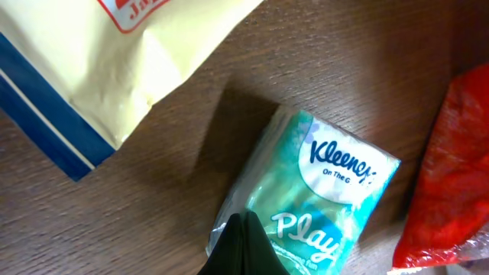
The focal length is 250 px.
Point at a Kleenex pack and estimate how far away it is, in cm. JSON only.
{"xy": [313, 180], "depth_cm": 9.0}
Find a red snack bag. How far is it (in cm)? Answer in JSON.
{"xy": [445, 235], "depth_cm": 12.3}
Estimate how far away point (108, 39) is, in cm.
6.3
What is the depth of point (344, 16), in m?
0.109
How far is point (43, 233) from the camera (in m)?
0.087
